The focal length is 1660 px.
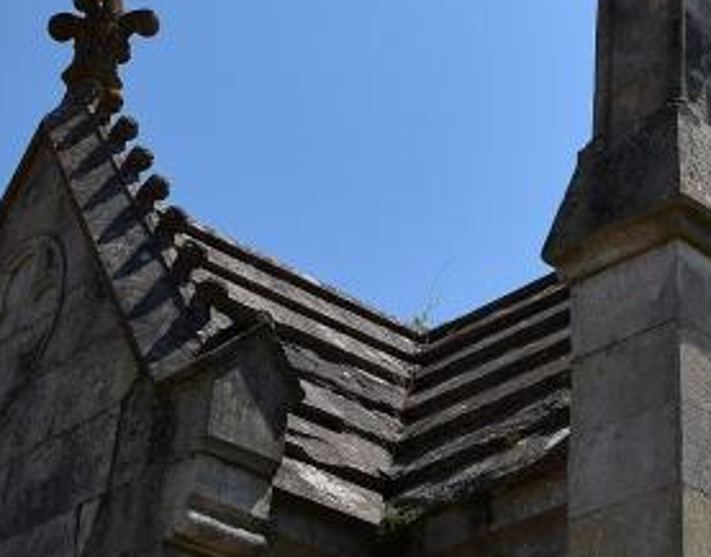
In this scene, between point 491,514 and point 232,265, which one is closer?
point 491,514

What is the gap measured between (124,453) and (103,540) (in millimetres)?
493

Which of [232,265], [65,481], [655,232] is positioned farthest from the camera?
[232,265]

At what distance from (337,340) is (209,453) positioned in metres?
3.39

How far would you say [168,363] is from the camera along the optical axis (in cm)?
920

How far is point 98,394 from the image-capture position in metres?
9.71

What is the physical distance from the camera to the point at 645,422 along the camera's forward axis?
7.31 meters

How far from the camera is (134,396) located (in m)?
9.29

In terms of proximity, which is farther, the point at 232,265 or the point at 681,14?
the point at 232,265

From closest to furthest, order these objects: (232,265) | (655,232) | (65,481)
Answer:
1. (655,232)
2. (65,481)
3. (232,265)

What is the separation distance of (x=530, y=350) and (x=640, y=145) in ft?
9.68

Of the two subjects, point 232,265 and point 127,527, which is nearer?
point 127,527

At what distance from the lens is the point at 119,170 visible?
36.6 feet

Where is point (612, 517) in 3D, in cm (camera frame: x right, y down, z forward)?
(113, 105, 722)

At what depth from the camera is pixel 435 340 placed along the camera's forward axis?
1299 cm

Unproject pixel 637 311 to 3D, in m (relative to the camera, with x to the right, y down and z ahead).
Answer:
(1.32, 0.16, 7.67)

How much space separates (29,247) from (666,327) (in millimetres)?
5482

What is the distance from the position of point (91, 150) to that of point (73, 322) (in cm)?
163

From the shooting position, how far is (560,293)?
1211 centimetres

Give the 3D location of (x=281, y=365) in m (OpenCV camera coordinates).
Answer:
(-0.39, 0.47, 8.91)

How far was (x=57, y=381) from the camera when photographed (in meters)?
10.3

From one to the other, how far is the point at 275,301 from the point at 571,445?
433 cm

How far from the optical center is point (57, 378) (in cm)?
1029
